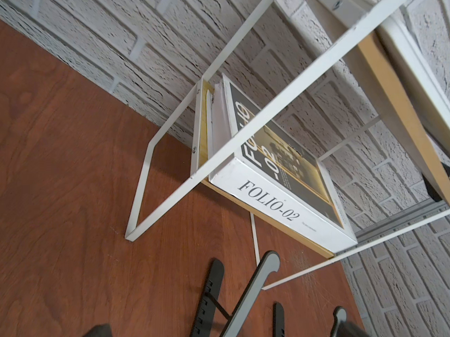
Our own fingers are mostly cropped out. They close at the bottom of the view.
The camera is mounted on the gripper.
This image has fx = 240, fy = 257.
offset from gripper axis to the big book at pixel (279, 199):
63 mm right and 41 mm down
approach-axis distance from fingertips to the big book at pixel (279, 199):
184 mm
